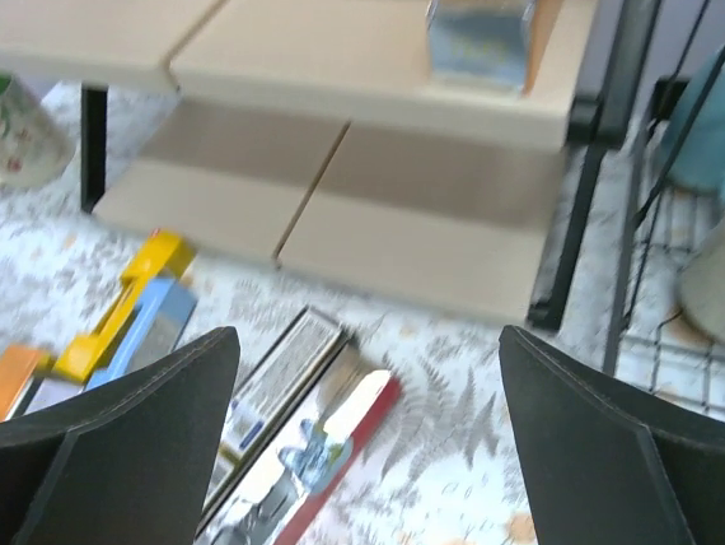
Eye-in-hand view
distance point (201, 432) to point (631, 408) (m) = 0.093
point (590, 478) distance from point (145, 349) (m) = 0.418
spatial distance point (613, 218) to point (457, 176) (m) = 0.149
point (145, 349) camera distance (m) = 0.435
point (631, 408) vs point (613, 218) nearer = point (631, 408)
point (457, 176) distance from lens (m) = 0.482
